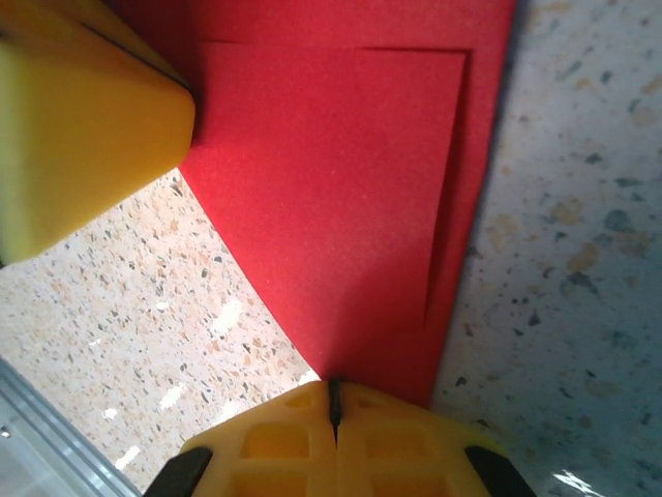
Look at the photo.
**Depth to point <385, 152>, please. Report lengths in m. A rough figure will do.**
About 0.06 m.

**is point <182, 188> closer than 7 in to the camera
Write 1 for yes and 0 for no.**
1

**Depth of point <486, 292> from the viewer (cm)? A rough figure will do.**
7 cm or so.

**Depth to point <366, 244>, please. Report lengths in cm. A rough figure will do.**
Around 7 cm.

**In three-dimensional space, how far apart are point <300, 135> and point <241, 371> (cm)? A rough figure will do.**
About 7 cm.

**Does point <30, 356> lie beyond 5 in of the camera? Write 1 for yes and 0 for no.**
1

